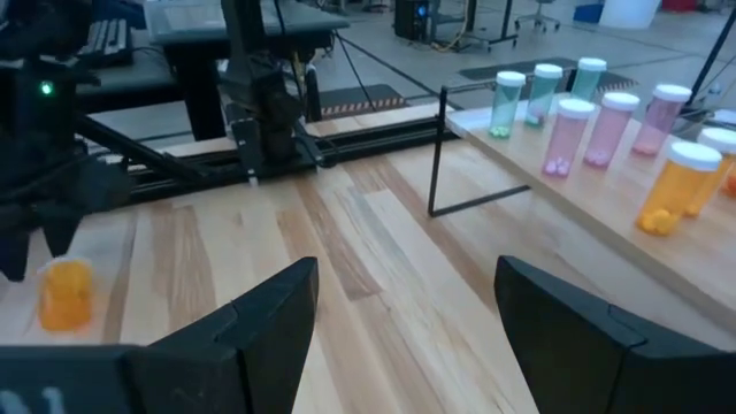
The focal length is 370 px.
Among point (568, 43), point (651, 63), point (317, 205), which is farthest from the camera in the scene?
point (568, 43)

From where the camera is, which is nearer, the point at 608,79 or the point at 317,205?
the point at 317,205

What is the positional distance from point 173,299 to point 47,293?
0.397ft

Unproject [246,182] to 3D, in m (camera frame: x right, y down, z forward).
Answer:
(-0.198, -0.042, 0.585)

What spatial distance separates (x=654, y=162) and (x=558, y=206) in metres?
0.125

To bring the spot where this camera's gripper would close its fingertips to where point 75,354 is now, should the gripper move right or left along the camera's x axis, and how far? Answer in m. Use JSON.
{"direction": "left", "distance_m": 0.039}

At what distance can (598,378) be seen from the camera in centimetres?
6.4

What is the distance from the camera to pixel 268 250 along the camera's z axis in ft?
1.511

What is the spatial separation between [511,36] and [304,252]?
4791 mm

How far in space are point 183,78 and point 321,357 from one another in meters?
0.761

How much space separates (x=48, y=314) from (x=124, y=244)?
0.379 ft

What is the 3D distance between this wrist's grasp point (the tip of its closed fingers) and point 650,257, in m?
0.224

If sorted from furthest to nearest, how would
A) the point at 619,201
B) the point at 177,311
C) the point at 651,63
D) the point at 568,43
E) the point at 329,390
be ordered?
the point at 568,43
the point at 651,63
the point at 177,311
the point at 329,390
the point at 619,201

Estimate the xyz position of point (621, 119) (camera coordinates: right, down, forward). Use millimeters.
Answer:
(209, -75, 309)

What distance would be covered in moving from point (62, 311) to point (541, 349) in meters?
0.459

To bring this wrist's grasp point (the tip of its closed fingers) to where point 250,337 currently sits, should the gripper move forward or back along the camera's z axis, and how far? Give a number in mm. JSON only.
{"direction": "back", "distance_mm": 47}

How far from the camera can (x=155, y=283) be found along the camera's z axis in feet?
1.364

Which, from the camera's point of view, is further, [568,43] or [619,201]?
[568,43]

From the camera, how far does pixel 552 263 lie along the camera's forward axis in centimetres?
44.6

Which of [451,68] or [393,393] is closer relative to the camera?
[393,393]

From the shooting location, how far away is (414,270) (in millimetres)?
435

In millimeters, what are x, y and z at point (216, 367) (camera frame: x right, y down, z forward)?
(-22, 22, 52)

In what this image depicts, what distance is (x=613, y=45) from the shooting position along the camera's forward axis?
167.03 inches

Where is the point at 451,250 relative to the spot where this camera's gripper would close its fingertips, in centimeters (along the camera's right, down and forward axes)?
(8.8, 3.3, 35.4)

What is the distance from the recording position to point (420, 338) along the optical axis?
0.361m

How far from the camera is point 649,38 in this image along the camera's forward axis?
14.789ft

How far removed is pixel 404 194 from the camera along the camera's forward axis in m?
0.561
